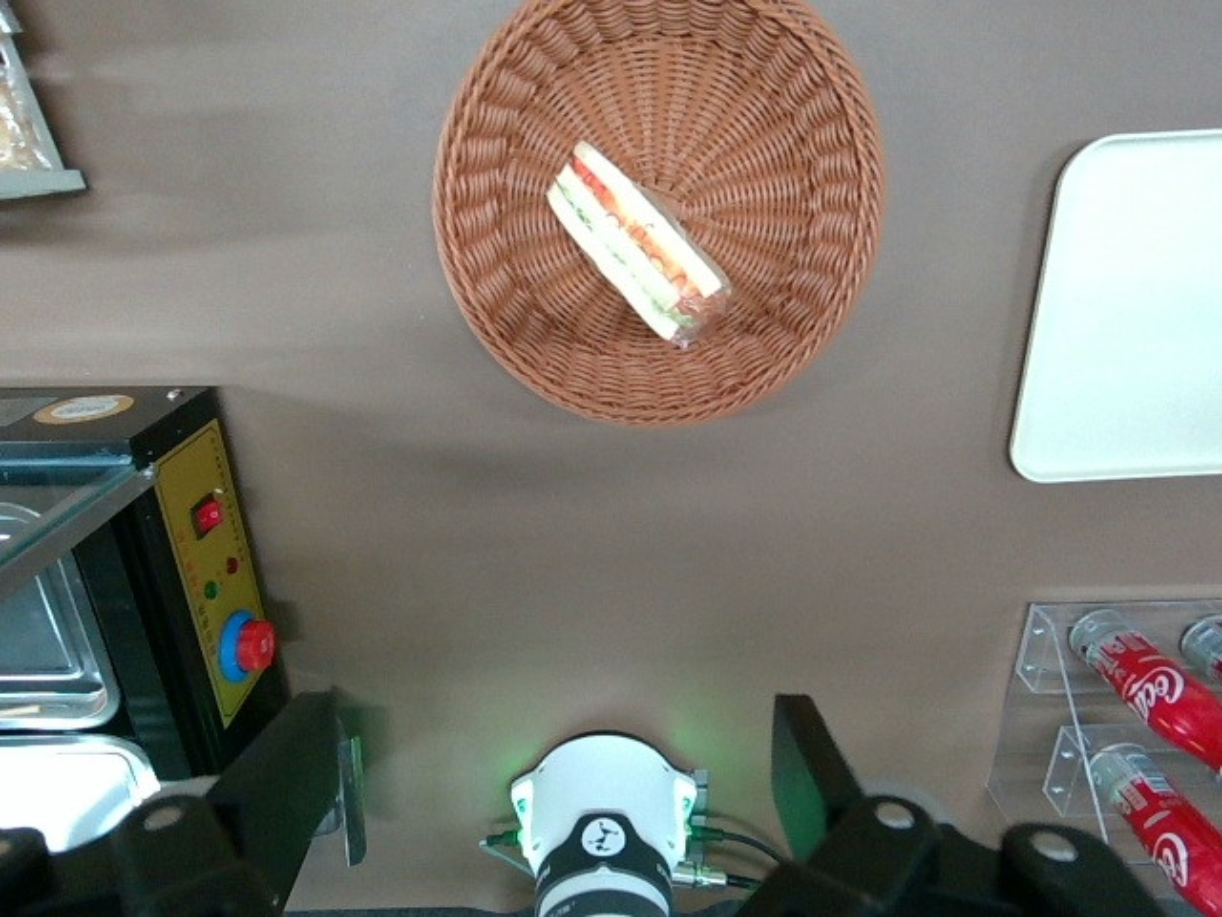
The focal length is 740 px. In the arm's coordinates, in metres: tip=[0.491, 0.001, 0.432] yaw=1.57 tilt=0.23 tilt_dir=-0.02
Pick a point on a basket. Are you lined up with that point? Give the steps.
Basket: pixel (503, 287)
Where the gripper would land: (598, 320)
Error right in the image ≈ -0.067 m
Error up in the image ≈ 0.028 m
Image right, in the arm's axes = (cos(yaw), sin(yaw)) = (cos(1.57), sin(1.57)) = (0.001, 1.000)
Image up, in the arm's axes = (-sin(yaw), cos(yaw)) = (-1.000, 0.001)
Move = error right × image right + error up × image up = -0.067 × (0.001, 1.000) + 0.028 × (-1.000, 0.001) = (-0.028, -0.067) m
New position = tip + move = (0.491, 0.001) + (-0.028, -0.067) = (0.463, -0.066) m
Distance to move = √((-0.028)² + (-0.067)²) = 0.073 m
Lined up (within 0.02 m)? 0.073 ≥ 0.02, so no
